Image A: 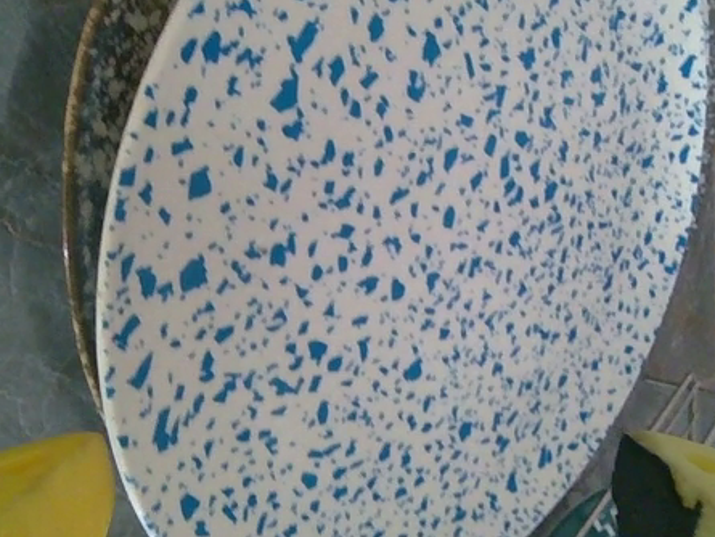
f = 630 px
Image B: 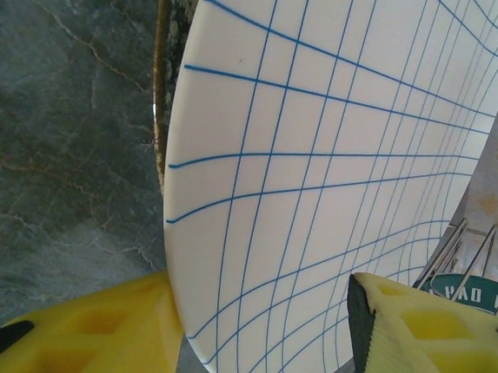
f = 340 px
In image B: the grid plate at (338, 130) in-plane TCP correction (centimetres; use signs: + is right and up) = 3, 3
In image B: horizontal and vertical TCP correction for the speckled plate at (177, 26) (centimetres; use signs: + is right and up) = -2, 7
